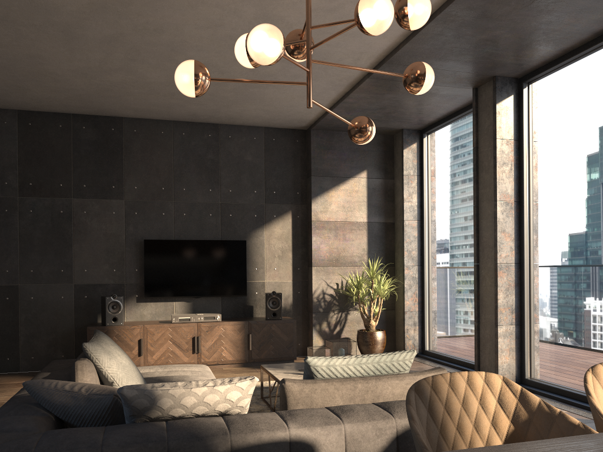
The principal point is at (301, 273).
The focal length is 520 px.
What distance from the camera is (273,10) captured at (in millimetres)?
3801

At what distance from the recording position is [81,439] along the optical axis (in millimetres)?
1732

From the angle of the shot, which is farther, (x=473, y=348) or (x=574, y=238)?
(x=473, y=348)

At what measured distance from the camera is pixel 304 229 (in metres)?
7.00

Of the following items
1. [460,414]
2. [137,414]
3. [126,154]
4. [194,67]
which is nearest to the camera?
[460,414]

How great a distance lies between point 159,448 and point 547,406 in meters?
1.23

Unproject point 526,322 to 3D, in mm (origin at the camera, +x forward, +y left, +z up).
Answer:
(5021, -2175, -475)

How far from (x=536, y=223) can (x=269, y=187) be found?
3356 millimetres

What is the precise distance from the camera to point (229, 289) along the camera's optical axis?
21.8ft

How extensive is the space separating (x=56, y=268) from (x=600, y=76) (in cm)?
586

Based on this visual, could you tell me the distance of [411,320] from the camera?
6.86 m

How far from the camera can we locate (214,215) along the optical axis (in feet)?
21.9

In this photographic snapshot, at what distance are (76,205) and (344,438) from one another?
5343mm

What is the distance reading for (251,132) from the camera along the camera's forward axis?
6.80 m

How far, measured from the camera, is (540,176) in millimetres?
4850

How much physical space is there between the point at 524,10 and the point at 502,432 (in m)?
3.37

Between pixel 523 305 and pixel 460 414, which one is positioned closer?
pixel 460 414

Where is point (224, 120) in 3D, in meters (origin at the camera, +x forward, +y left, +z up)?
(6.54, 0.97, 1.93)

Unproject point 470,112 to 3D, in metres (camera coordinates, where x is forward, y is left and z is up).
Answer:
(5.90, -1.91, 1.83)

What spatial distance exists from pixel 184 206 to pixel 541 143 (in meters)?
4.11

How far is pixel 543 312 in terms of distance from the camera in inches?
190

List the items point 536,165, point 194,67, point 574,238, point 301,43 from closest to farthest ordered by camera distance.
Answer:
1. point 194,67
2. point 301,43
3. point 574,238
4. point 536,165

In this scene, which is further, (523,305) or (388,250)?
(388,250)
